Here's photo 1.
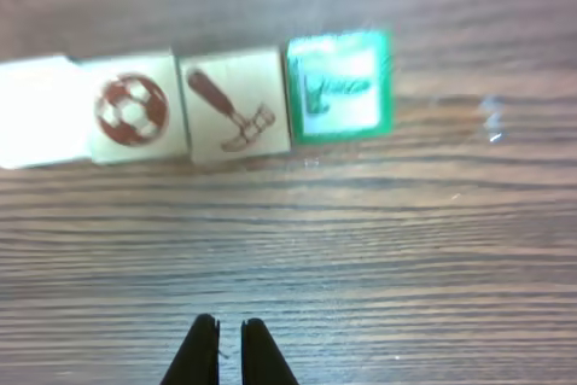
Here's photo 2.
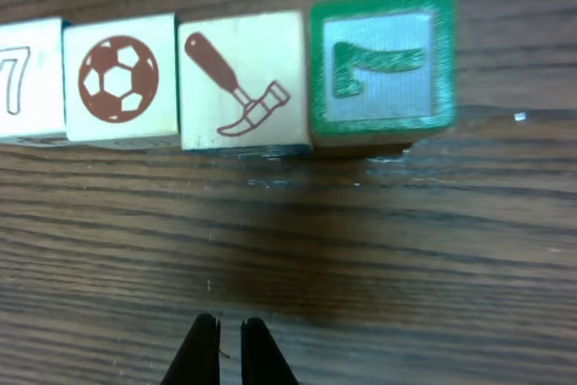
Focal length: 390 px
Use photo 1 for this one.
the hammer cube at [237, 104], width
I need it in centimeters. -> Around 2.9 cm, I'd say.
